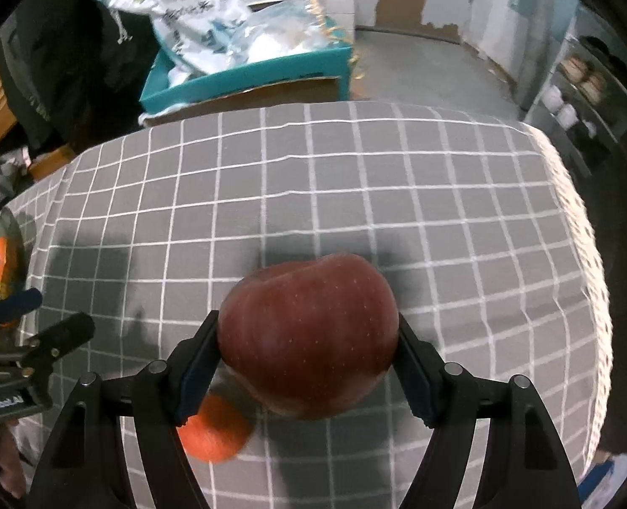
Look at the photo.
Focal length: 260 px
The estimated depth of the point at (205, 355) from the camera is 8.1 cm.
Seen from the camera, the small orange at (213, 435) lies at a depth of 10.7 cm.
Measured in 3D, the distance from the small orange at (213, 435) to the grey checked tablecloth at (359, 196) is 18.9 cm.
